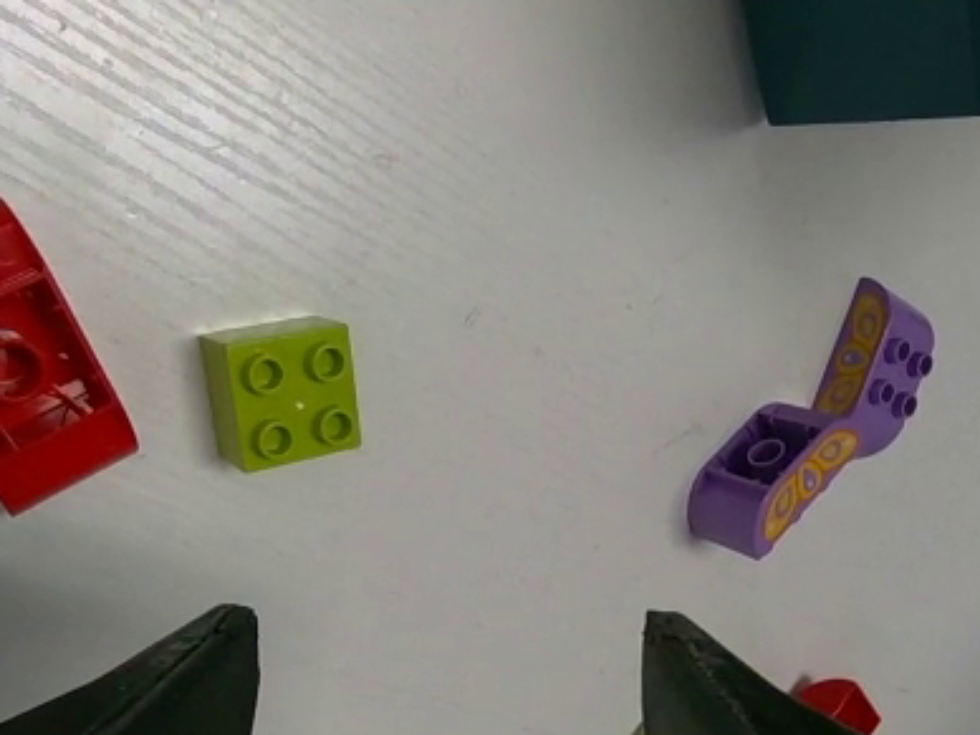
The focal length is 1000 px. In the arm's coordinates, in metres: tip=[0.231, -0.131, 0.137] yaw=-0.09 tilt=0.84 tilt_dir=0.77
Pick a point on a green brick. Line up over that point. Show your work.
Green brick: pixel (284, 402)
Going straight down, the gripper lands at: (170, 474)
Gap right in the image ≈ 0.022 m
Gap up in the image ≈ 0.018 m
Image right, in the arm's axes = (cos(yaw), sin(yaw)) = (cos(-0.09), sin(-0.09)) = (0.996, -0.090)
Image up, in the arm's axes = (-sin(yaw), cos(yaw)) = (0.090, 0.996)
Move = gap right * image right + gap up * image up = 0.022 * (0.996, -0.090) + 0.018 * (0.090, 0.996) = (0.024, 0.016) m
Goal = tip + move = (0.231, -0.131) + (0.024, 0.016) = (0.255, -0.115) m
Distance to move = sqrt(0.024^2 + 0.016^2) = 0.029 m
Lined up already (within 0.02 m)? 0.029 >= 0.02, so no
